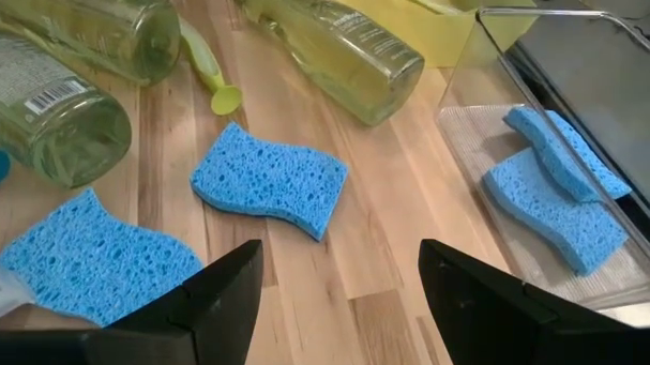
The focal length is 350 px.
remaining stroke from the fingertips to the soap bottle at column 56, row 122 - 10.6 centimeters
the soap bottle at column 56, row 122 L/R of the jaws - left
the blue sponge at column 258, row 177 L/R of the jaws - left
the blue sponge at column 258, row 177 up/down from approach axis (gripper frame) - 2.4 centimeters down
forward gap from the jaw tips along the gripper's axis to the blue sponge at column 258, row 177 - 14.9 centimeters
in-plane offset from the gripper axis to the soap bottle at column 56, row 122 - 16.1 centimeters left, 2.3 centimeters up
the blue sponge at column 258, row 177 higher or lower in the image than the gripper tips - higher
